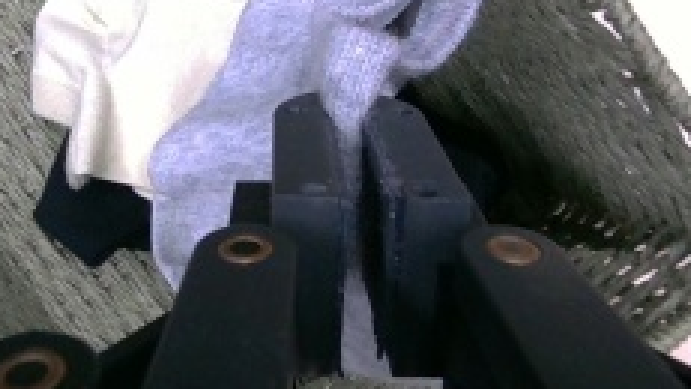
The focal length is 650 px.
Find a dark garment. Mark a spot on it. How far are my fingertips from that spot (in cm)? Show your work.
Where the fingertips would meet: pixel (337, 145), depth ≈ 11.2 cm
Dark garment: pixel (94, 219), depth ≈ 24.4 cm
Forward = object depth − fingertip depth = 24.4 − 11.2 = 13.2 cm
Right of the fingertips ≈ -8.1 cm
Down from the fingertips ≈ 3.6 cm
Distance = √(forward² + right² + down²) = √(13.2² + (-8.1)² + 3.6²) = 15.9 cm
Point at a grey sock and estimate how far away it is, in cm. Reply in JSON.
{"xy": [360, 13], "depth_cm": 12.1}
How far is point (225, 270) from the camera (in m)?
0.068
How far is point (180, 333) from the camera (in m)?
0.058
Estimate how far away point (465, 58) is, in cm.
27.8
